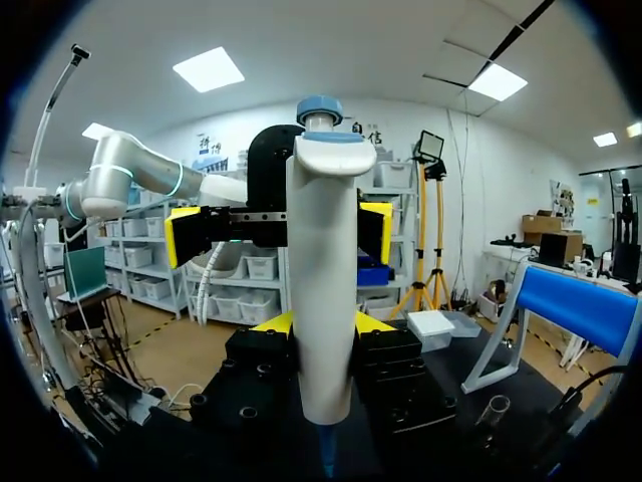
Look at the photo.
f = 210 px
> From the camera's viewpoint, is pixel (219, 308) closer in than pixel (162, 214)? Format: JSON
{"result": true}
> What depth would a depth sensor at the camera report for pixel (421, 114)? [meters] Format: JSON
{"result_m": 2.18}
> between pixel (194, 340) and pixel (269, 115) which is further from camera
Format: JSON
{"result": "pixel (269, 115)"}
